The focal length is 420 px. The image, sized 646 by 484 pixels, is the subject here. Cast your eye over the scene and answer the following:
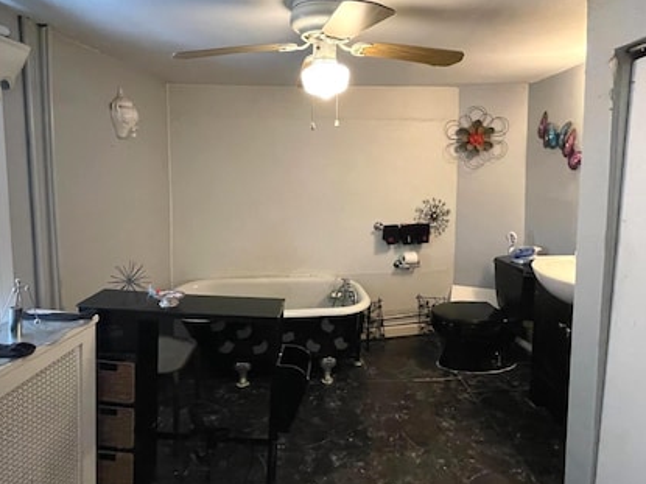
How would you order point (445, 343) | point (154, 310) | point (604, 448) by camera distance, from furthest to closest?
point (445, 343)
point (154, 310)
point (604, 448)

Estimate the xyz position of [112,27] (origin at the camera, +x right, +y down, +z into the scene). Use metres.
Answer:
(-0.98, -1.00, 1.81)

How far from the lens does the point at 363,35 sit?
200cm

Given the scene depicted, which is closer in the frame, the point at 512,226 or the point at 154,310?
the point at 154,310

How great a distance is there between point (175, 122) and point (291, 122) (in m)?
0.97

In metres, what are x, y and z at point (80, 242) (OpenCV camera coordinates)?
(-1.28, -0.01, 2.18)

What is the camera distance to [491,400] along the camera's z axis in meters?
2.85

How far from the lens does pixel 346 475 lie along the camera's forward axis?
219cm

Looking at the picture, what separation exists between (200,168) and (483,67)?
90.5 inches

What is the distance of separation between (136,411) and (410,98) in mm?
2947

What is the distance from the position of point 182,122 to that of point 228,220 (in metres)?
0.90

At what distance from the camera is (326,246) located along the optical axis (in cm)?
369

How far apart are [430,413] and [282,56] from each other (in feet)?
7.60

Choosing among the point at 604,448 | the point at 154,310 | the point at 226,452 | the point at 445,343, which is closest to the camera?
the point at 604,448

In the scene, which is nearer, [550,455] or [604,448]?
[604,448]

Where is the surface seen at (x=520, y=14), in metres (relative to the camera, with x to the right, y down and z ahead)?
(0.83, -0.96, 1.69)

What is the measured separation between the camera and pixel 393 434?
250 cm

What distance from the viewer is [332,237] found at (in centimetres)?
368

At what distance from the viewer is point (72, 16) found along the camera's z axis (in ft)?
5.44

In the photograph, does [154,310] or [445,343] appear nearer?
[154,310]

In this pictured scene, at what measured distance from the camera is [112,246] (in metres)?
2.54

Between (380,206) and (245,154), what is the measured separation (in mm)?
1248

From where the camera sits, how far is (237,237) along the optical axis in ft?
11.8
